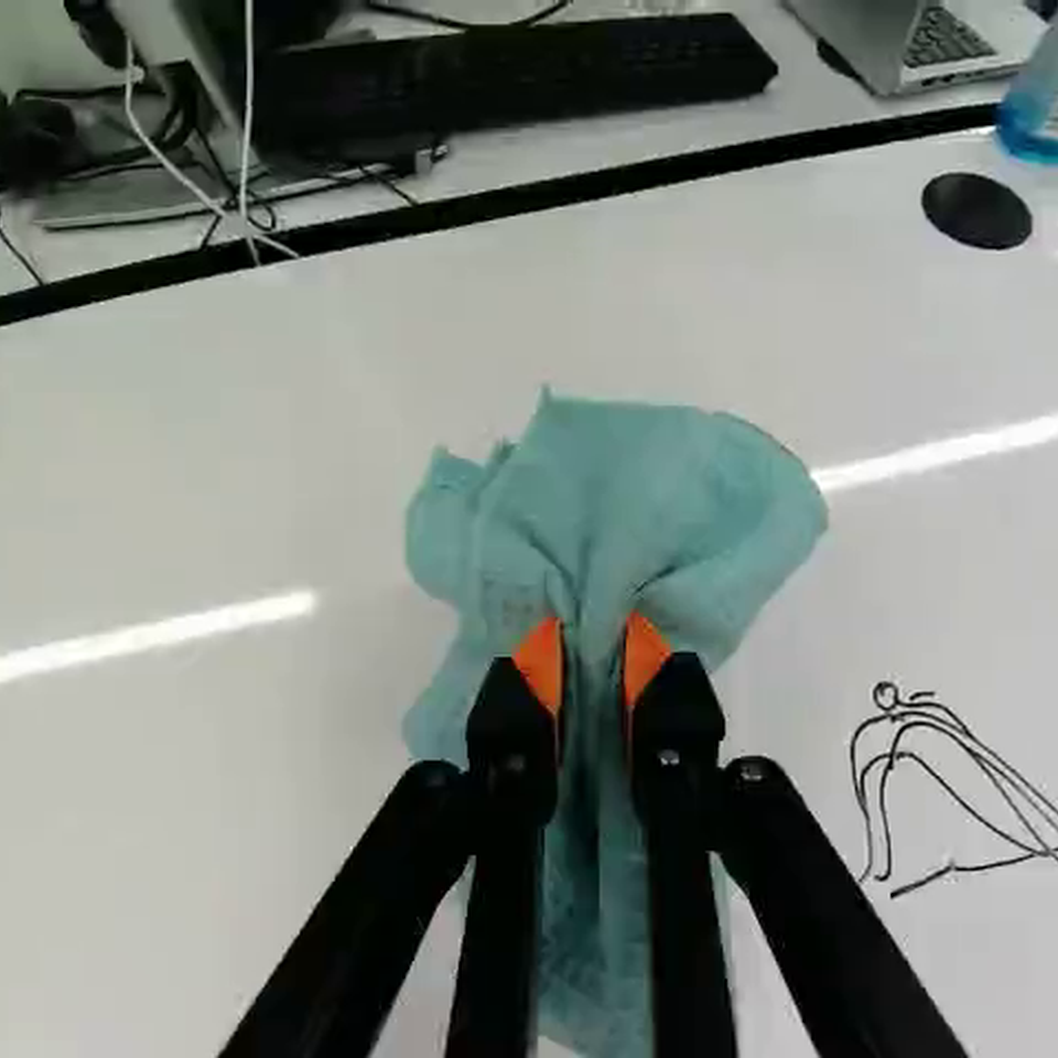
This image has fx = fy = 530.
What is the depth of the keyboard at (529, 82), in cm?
43.9
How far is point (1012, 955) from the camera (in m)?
0.24
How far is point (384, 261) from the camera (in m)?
0.41
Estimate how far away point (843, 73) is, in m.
0.48
